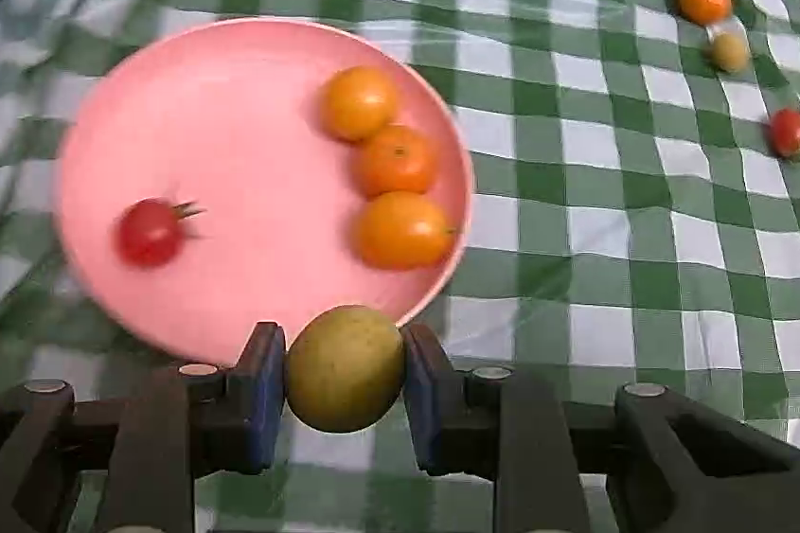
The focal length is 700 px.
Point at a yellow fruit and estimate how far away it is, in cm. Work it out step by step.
Pixel: (345, 368)
Edge pixels: (345, 306), (345, 434)
Apparent size = 434 − 306 = 128 px
Physical size ≈ 2.5 cm
Depth = focal length × physical size / apparent size = 700 × 2.5 / 128 = 13.7 cm
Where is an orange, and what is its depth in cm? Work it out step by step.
Pixel: (395, 169)
Edge pixels: (351, 164), (440, 156)
Apparent size = √((440 − 351)² + (164 − 156)²) = 89 px
Physical size ≈ 4.3 cm
Depth = focal length × physical size / apparent size = 700 × 4.3 / 89 = 33.8 cm
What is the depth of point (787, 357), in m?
0.309
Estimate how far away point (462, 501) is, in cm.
27.4
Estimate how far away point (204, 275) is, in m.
0.319
